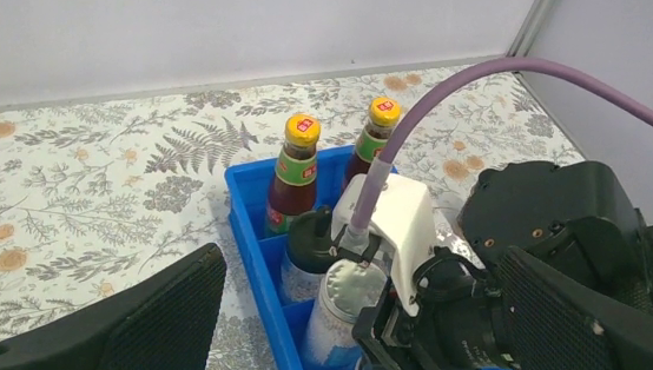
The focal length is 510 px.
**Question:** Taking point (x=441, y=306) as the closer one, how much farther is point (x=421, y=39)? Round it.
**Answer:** approx. 0.60 m

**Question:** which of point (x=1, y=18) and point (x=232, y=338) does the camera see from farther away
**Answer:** point (x=1, y=18)

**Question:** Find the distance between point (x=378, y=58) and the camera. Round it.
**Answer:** approx. 0.90 m

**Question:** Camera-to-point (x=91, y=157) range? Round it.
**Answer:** approx. 0.67 m

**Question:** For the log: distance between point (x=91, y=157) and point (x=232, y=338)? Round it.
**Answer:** approx. 0.31 m

